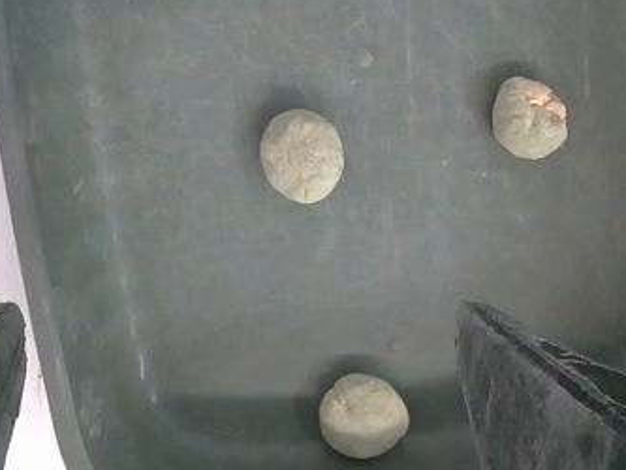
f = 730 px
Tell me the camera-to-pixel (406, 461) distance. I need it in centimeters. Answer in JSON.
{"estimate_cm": 29.9}
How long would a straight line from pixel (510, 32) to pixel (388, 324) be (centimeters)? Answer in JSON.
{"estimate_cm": 12.7}
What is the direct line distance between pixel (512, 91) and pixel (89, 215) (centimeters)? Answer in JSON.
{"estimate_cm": 17.0}
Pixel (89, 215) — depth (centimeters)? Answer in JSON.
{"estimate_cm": 27.6}
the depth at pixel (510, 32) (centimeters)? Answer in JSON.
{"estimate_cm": 29.9}
